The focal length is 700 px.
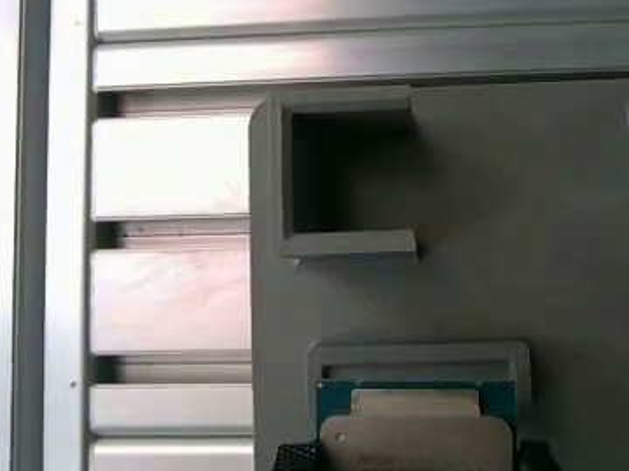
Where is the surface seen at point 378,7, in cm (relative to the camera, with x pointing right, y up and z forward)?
(1.9, 6.9, 20.5)

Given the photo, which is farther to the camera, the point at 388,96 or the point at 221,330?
the point at 221,330

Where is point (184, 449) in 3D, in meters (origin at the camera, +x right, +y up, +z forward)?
(-0.037, -0.062, 0.208)

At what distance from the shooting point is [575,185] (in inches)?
7.36

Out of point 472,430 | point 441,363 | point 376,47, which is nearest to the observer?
point 472,430

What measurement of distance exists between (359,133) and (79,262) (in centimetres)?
9.4

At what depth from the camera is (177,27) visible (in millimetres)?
214

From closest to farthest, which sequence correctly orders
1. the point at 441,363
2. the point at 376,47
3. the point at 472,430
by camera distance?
the point at 472,430 < the point at 441,363 < the point at 376,47

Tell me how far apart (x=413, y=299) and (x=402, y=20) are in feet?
0.272

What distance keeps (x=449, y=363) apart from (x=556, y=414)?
36 millimetres

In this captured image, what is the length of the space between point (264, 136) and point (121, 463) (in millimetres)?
104

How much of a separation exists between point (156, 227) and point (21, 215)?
41mm

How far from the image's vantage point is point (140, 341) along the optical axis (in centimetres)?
21.1

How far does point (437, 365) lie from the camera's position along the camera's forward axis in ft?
0.578

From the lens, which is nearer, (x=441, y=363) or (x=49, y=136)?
(x=441, y=363)

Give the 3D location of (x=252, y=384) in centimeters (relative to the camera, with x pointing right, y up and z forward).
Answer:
(-1.7, -4.1, 19.8)

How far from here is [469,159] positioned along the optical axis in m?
0.192

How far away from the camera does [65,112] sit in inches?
8.56

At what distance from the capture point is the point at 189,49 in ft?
0.699

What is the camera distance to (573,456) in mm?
184

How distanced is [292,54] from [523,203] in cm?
8.1

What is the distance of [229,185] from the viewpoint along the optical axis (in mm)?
208

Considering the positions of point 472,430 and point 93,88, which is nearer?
point 472,430
